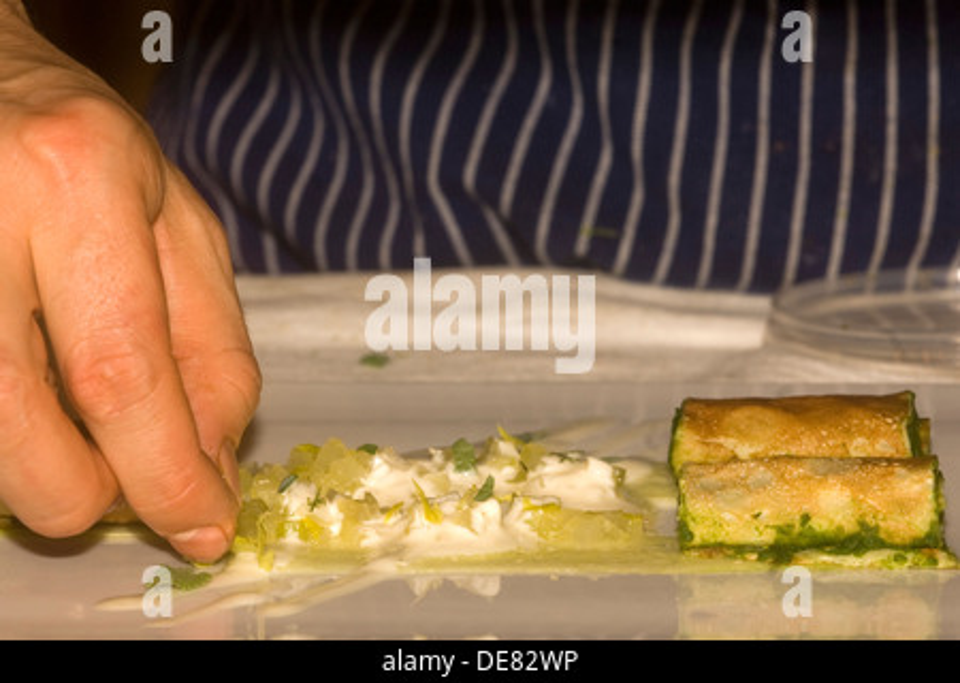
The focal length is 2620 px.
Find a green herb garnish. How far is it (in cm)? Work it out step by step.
Location: (184, 579)
Edge pixels: (144, 585), (212, 577)
Span in the image = sqrt((212 - 144)**2 + (585 - 577)**2) = 68 px
Real span ~ 1.6 cm
Distance from the camera = focal length * real span / span in the image = 2620 * 1.6 / 68 = 61.6 cm
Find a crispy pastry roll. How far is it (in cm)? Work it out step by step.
Location: (811, 504)
Edge pixels: (679, 504), (941, 502)
Span in the image = sqrt((941 - 679)**2 + (504 - 502)**2) = 262 px
Real span ~ 6.2 cm
Distance from the camera = focal length * real span / span in the image = 2620 * 6.2 / 262 = 62.0 cm
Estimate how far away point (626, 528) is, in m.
0.63
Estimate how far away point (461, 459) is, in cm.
66.8
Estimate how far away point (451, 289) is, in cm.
86.0
